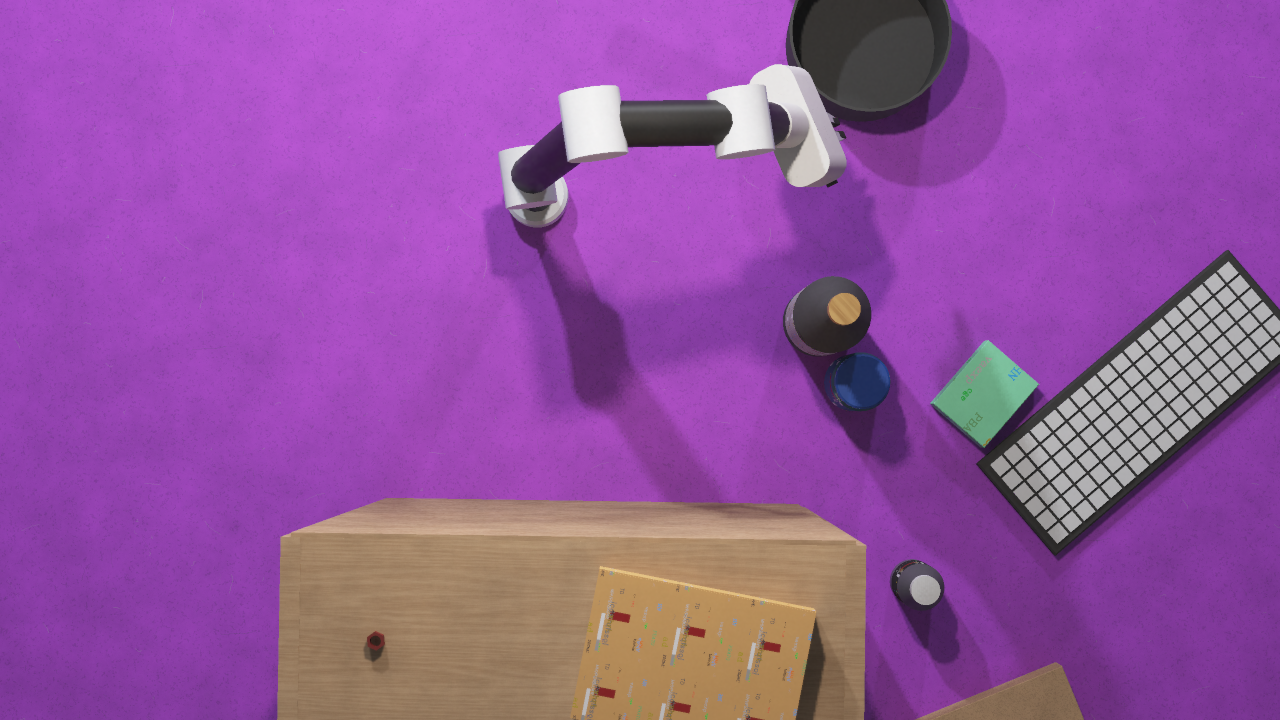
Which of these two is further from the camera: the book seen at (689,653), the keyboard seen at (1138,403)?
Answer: the keyboard
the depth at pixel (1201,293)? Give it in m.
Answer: 2.23 m
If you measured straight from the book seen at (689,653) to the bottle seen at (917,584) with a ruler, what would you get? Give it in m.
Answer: 0.58 m
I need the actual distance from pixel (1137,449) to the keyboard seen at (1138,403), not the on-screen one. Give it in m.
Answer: 0.05 m
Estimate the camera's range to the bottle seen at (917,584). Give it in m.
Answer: 2.13 m
